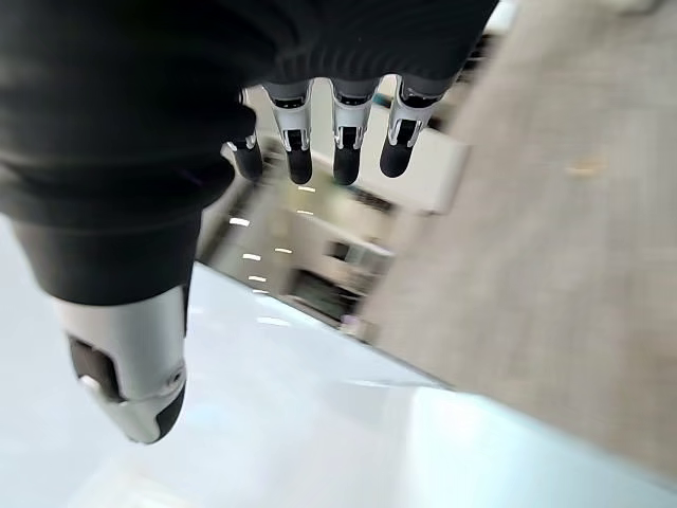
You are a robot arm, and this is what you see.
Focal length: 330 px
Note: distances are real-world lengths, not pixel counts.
Input: I'd like to know the distance between the spot at pixel (427, 42) and the spot at pixel (63, 313).
Output: 3.5 inches
Input: I'd like to know the distance between the spot at pixel (369, 68) and the spot at pixel (80, 90).
Output: 2.2 inches
Input: I'd like to know the distance between the spot at pixel (120, 157) and the spot at pixel (351, 21).
Output: 1.8 inches
Input: What's the camera depth reading for the spot at pixel (80, 90)?
Output: 1.6 inches
Input: What's the camera depth reading for the spot at pixel (351, 21)?
Output: 2.4 inches
